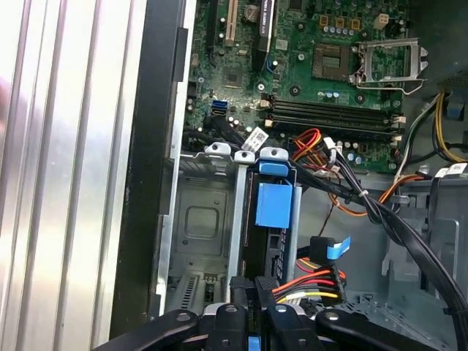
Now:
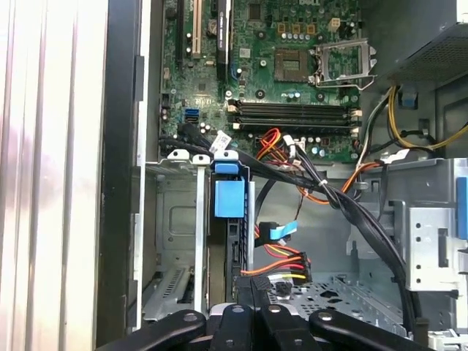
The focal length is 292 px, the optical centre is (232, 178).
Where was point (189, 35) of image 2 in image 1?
[223, 20]
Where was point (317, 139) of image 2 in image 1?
[355, 144]
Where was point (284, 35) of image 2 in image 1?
[326, 28]
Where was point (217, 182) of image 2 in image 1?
[261, 184]
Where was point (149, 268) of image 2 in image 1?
hidden
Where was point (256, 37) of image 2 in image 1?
[295, 28]
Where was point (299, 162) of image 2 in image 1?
[338, 168]
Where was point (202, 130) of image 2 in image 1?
[231, 125]
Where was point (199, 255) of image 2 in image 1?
[232, 266]
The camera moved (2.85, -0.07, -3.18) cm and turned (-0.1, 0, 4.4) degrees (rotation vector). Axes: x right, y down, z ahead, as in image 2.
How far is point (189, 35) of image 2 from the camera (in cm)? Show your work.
In image 1: (223, 20)
Lens distortion: small
Without the rotation = (223, 20) rotated by (0.1, 0, -4.4) degrees = (211, 20)
Parallax in x = 211 - 189 = 22 px
Pixels from centre = 211 - 232 = -21 px
Depth = (focal length × move right - pixels from centre × move ahead) / parallax = (292 × 2.85 - (-21) × (-3.18)) / 22 = (832.2 - 66.78) / 22 = 765.42 / 22 = 34.8 cm
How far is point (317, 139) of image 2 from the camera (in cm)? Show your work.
In image 1: (355, 144)
Lens distortion: small
Without the rotation = (355, 144) rotated by (0.1, 0, -4.4) degrees = (352, 134)
Parallax in x = 352 - 317 = 35 px
Pixels from centre = 352 - 232 = 120 px
Depth = (focal length × move right - pixels from centre × move ahead) / parallax = (292 × 2.85 - 120 × (-3.18)) / 35 = (832.2 - (-381.6)) / 35 = 1213.8 / 35 = 34.7 cm
